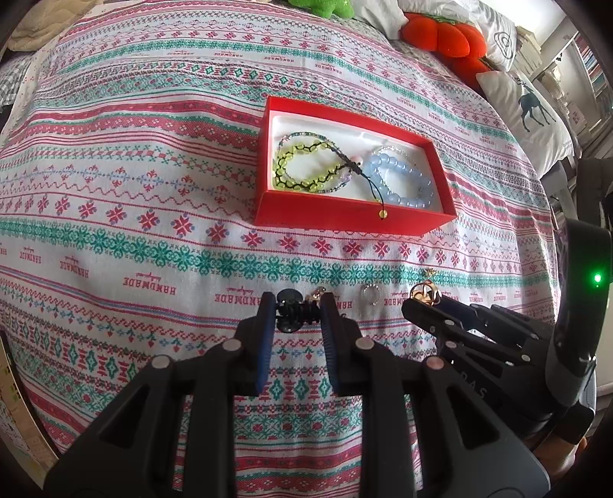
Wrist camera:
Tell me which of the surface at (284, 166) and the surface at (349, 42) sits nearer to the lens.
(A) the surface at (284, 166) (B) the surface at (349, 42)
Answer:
A
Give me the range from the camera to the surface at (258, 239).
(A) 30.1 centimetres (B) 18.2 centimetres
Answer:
B
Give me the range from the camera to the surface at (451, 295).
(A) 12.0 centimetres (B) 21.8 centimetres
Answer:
B
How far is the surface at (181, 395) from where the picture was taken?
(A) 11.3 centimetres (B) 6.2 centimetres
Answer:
B
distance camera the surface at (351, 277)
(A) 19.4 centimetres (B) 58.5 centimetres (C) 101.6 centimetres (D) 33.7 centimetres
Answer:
A
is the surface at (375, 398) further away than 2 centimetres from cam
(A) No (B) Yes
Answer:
B
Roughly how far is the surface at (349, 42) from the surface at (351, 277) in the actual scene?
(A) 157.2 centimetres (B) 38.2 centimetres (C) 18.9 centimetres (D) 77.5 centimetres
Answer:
B
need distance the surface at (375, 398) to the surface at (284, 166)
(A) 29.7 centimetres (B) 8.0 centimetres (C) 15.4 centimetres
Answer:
C
